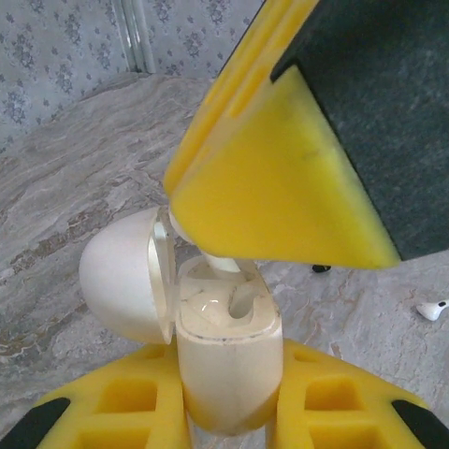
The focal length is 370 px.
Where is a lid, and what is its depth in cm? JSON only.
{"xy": [127, 268], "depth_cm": 6.1}
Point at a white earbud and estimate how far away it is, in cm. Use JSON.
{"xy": [430, 311], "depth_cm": 28.1}
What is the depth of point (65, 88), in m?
0.647
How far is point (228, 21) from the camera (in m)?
0.682
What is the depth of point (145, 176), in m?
0.460
